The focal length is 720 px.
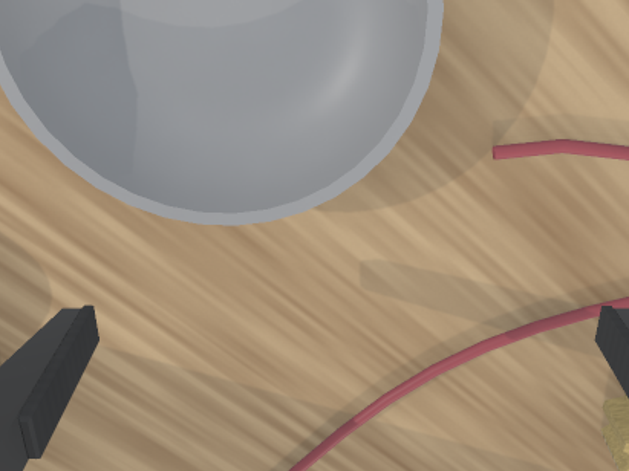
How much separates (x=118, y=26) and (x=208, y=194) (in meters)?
0.040

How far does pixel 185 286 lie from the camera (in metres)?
0.190

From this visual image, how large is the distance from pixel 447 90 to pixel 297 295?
0.066 meters

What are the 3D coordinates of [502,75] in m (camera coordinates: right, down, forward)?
(0.043, -0.036, 0.161)

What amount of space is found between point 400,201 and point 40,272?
9.5 cm

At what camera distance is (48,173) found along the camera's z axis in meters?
0.175

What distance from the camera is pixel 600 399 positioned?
205 millimetres

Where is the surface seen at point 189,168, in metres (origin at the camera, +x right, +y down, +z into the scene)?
(-0.028, -0.015, 0.161)

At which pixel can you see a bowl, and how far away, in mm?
(208, 28), 153 mm

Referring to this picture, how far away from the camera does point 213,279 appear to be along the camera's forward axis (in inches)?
7.42

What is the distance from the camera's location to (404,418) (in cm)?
21.0

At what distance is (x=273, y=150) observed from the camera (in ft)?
0.530

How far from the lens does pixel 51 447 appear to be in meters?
0.218

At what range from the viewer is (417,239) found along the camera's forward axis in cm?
18.1
